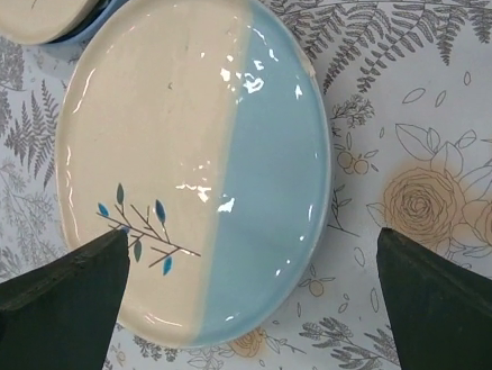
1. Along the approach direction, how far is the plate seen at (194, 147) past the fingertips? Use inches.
I'd say 3.7in.
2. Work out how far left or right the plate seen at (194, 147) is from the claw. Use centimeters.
Something like 3.4cm to the left.
